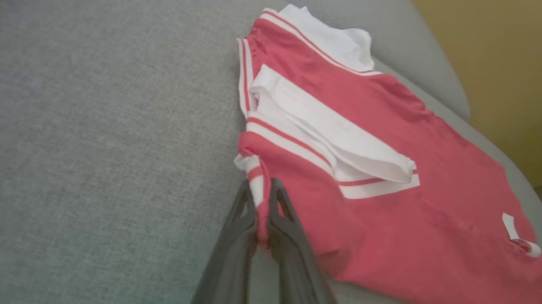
**Depth to point column 503, row 49, please. Use cm.**
73.7 centimetres

**Range to point column 91, row 118 (cm)?**
12.2 centimetres

**Give me the difference in range between point column 486, row 5 and point column 357, row 134, the first being farther. Use cm.**
67.6 centimetres

**Give me the range from the camera to point column 147, row 39. Use cm.**
16.6 centimetres

**If you measured straight from point column 301, row 79 to point column 205, row 73 with a ruler, what would you get (cm)?**
8.4 centimetres

**Depth of point column 205, row 73 from the viewer (cm)?**
17.5 centimetres

**Camera distance of point column 301, row 79 (cm)?**
21.7 centimetres

**Between point column 91, row 118 and point column 357, row 134, what's the distance (cm)?**
17.2 centimetres

